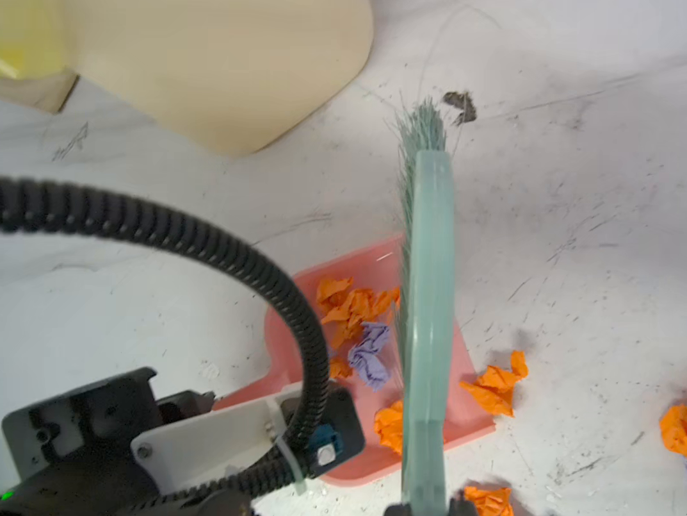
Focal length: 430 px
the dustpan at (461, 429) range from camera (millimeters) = 284
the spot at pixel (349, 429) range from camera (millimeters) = 205
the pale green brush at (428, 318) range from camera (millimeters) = 103
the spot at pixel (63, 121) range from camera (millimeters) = 486
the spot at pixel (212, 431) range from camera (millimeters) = 203
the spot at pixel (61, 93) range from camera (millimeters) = 484
